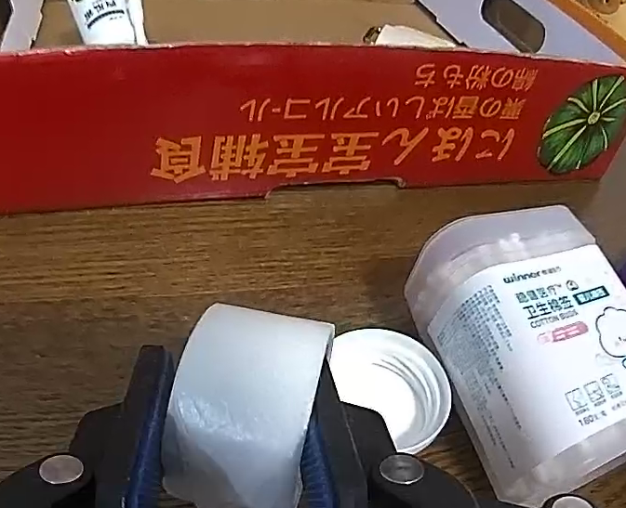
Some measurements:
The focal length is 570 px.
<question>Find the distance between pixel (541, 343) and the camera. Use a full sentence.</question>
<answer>In this image, the depth of pixel (541, 343) is roughly 140mm.</answer>
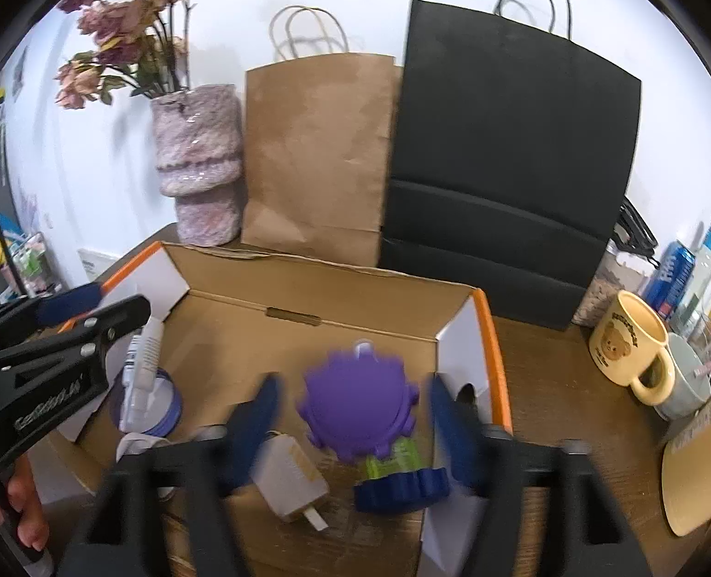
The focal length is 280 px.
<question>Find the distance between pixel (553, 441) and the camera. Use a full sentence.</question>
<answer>In this image, the depth of pixel (553, 441) is roughly 169mm.</answer>
